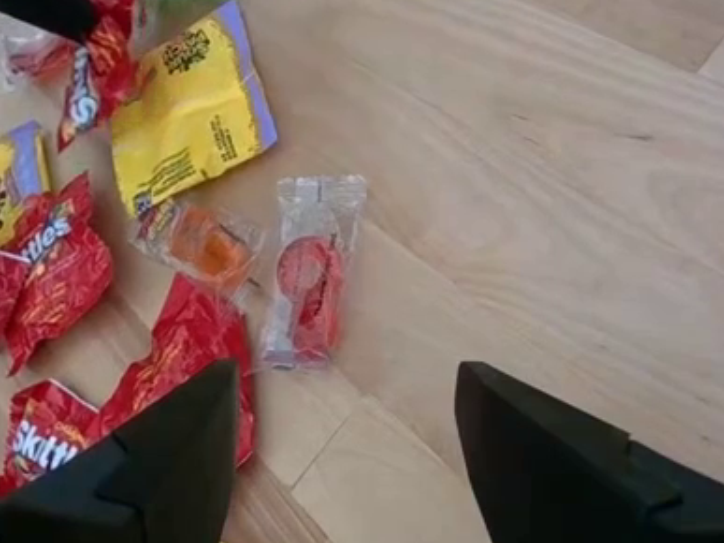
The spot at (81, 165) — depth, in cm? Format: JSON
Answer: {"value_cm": 29.2}
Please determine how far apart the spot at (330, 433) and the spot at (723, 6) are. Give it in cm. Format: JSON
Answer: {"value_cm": 18.2}
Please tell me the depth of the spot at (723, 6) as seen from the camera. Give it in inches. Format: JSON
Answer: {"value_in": 7.7}
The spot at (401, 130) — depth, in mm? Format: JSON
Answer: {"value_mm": 228}
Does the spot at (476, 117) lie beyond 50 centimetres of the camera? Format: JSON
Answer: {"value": false}
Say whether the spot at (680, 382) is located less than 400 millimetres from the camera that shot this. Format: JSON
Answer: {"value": true}
